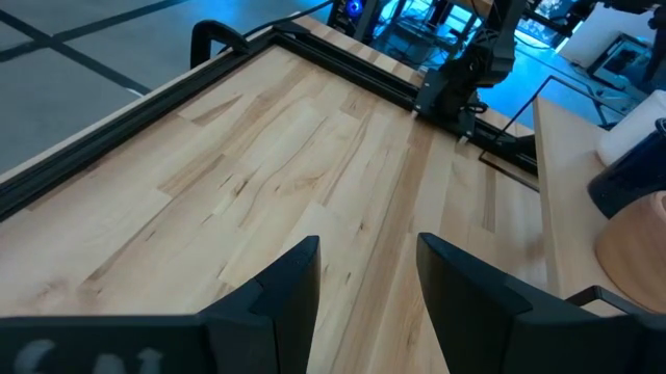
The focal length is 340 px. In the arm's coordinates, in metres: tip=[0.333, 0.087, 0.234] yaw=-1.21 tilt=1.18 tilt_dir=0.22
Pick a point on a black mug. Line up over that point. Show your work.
Black mug: at (632, 178)
Going straight down, the gripper lands: below the picture
Error right in the picture ≈ 0.329 m
Error up in the picture ≈ 0.197 m
Picture right, in the arm's axes = (cos(yaw), sin(yaw)) = (cos(-1.21), sin(-1.21)) = (0.353, -0.936)
Picture up, in the arm's axes = (-sin(yaw), cos(yaw)) = (0.936, 0.353)
Move = error right · picture right + error up · picture up = 0.329 · (0.353, -0.936) + 0.197 · (0.936, 0.353) = (0.301, -0.238) m
New position = tip + move = (0.333, 0.087) + (0.301, -0.238) = (0.634, -0.151) m
Length of the move = √(0.301² + (-0.238)²) = 0.384 m
Lined up before moving (within 0.02 m)? 0.384 ≥ 0.02, so no
